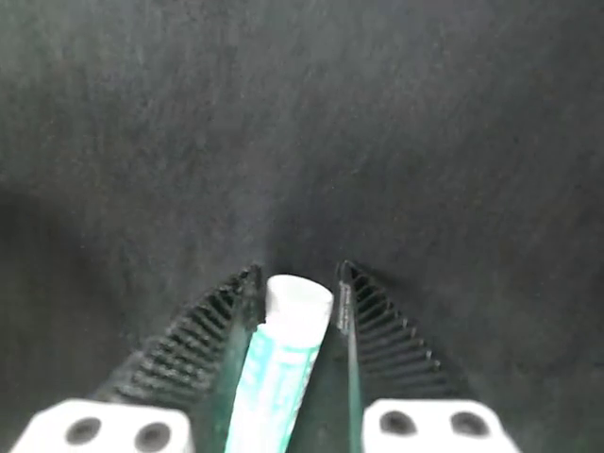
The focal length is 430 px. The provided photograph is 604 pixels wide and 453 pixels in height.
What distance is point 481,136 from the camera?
0.371 ft

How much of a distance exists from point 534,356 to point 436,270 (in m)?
0.041

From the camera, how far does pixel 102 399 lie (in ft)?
0.282

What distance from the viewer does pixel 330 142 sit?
12.0cm

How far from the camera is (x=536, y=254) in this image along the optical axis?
0.121m

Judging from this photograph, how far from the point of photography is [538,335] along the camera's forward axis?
0.128 m

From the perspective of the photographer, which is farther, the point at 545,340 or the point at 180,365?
the point at 545,340

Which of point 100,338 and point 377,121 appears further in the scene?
point 100,338

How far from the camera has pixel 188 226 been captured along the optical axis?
134 mm

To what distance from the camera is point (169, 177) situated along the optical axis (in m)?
0.132

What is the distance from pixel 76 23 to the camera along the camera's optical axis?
12.5 cm

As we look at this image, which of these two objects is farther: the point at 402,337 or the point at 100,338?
the point at 100,338

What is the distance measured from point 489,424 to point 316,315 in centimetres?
5.5

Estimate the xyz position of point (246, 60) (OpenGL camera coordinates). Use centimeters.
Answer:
(-1.4, 4.5, -11.9)

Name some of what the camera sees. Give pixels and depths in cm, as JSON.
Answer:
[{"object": "glue stick", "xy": [283, 344], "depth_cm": 12.3}]

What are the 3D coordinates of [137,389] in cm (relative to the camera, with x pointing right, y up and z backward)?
(-3.3, -3.4, -8.9)

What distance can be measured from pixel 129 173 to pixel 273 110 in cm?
5.1
